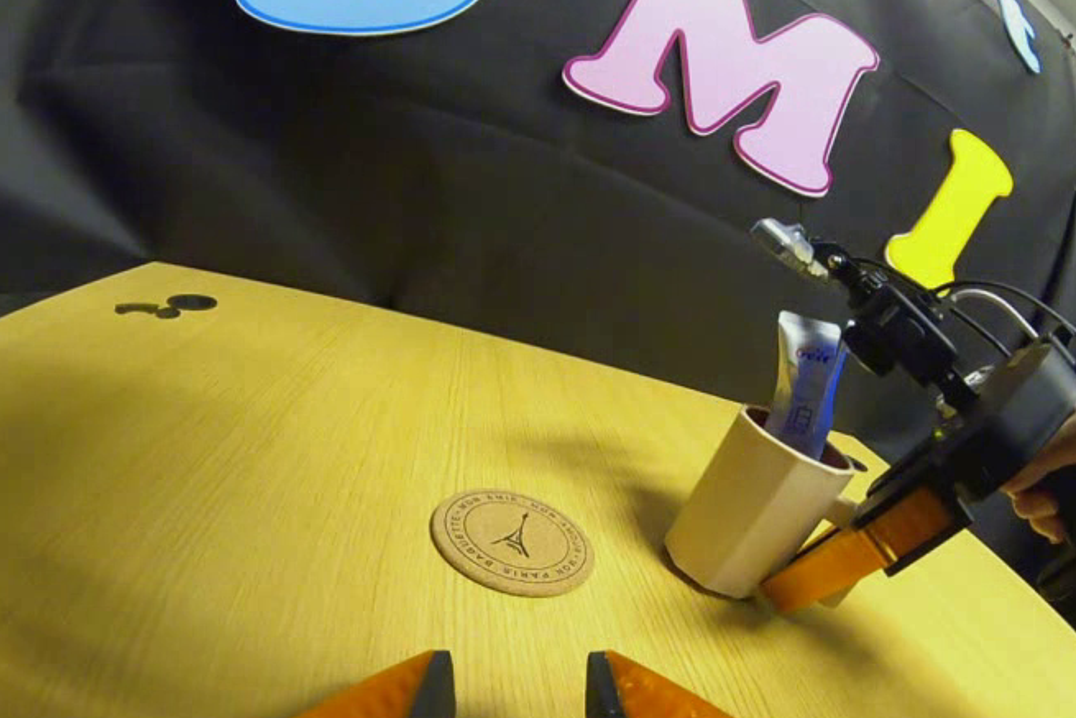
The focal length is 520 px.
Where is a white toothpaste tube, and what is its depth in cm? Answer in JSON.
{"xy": [807, 337], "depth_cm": 26.5}
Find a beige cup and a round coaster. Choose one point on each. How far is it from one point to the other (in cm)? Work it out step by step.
Beige cup: pixel (764, 498), depth ≈ 26.3 cm
Round coaster: pixel (508, 539), depth ≈ 26.7 cm
Offset in the image plane ≈ 14.0 cm
Depth offset = 26.7 - 26.3 = 0.4 cm
Straight-line distance = sqrt(offset in the image plane^2 + depth offset^2) = sqrt(14.0^2 + 0.4^2) = 14.0 cm
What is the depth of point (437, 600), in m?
0.22
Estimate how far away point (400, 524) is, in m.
0.26
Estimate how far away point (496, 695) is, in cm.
17.5
